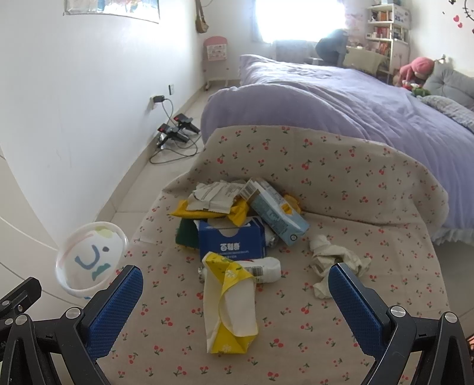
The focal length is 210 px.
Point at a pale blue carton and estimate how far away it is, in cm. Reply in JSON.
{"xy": [275, 213], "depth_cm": 30.6}
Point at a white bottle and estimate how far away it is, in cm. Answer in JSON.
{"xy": [263, 266], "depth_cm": 27.5}
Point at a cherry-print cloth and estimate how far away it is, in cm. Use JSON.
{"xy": [370, 207], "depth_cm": 34.0}
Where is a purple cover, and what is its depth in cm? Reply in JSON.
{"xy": [340, 100], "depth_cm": 49.7}
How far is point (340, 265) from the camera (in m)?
0.10
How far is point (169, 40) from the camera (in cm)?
132.3
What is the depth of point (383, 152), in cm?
30.9
